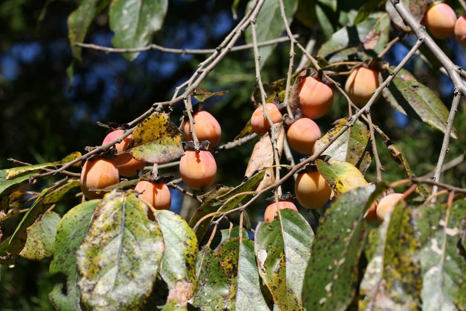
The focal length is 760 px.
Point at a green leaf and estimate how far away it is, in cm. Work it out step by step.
Pixel: (178, 257)
Edges: (172, 212), (184, 305)
Span in the image = √((184 - 172)² + (305 - 212)²) = 94 px
Real span ≈ 6.3 cm
Depth = focal length · real span / span in the image = 760 · 6.3 / 94 = 50.9 cm
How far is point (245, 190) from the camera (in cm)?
56.9
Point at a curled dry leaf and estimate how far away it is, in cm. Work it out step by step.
Pixel: (265, 156)
Edges: (256, 189), (278, 123)
Span in the image = √((278 - 256)² + (189 - 123)²) = 70 px
Real span ≈ 5.7 cm
Depth = focal length · real span / span in the image = 760 · 5.7 / 70 = 61.9 cm
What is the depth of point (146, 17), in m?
0.857
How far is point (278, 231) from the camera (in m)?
0.546
